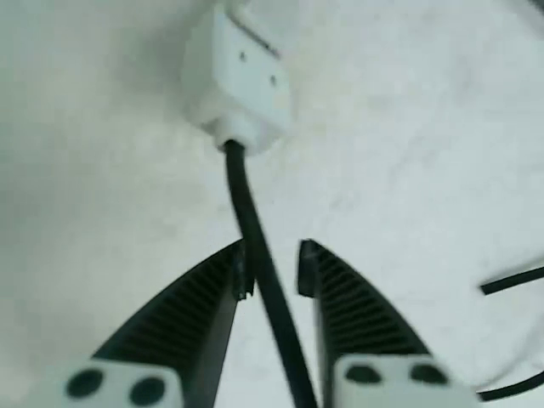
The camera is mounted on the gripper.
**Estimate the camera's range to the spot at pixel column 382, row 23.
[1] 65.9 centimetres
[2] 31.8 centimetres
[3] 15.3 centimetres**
3

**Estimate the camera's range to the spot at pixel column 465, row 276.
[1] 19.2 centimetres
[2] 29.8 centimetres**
1

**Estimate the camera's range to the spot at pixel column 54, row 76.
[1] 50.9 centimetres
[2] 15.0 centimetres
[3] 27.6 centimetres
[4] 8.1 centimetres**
2

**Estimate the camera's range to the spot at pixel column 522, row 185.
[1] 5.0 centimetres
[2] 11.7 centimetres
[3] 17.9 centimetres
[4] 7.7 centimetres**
3

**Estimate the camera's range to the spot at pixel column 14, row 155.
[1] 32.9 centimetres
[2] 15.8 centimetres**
2

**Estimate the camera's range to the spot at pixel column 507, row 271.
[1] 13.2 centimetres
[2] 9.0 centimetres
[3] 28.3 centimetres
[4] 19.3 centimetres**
4

